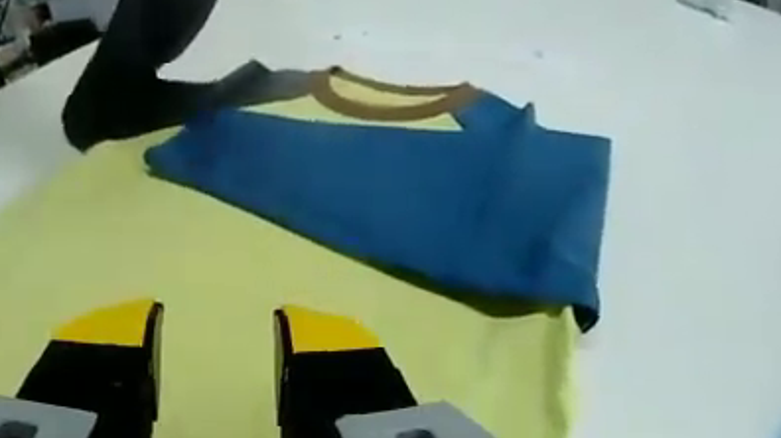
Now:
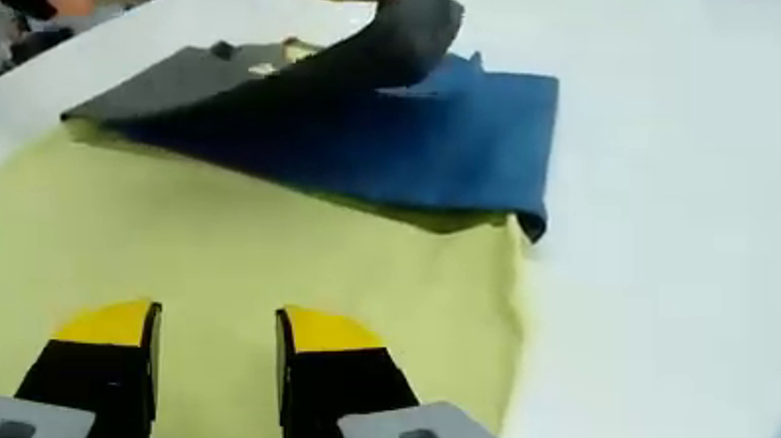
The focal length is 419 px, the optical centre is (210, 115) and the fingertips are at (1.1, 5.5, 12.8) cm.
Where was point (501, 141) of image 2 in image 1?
[552, 210]
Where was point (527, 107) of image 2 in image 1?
[578, 171]
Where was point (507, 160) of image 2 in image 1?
[559, 236]
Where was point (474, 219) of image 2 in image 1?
[527, 306]
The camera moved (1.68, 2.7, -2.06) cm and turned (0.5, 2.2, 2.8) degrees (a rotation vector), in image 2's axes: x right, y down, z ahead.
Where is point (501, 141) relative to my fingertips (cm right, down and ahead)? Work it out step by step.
Same point in image 1: (552, 210)
Lens distortion: too large to triangulate
Depth ~ 17.3 cm
Right of the camera ~ 14.6 cm
Down from the camera ~ 1.3 cm
Offset = (right, down, depth) - fingertips = (14.6, 1.3, 17.3) - (1.1, 5.5, 12.8) = (13.5, -4.2, 4.5) cm
Would the fingertips close on that exact spot? no
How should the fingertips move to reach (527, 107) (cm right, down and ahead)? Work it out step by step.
Same point in image 1: (578, 171)
Lens distortion: too large to triangulate
Depth ~ 18.6 cm
Right of the camera ~ 17.8 cm
Down from the camera ~ -0.5 cm
Offset = (right, down, depth) - fingertips = (17.8, -0.5, 18.6) - (1.1, 5.5, 12.8) = (16.7, -6.0, 5.8) cm
Would the fingertips close on that exact spot? no
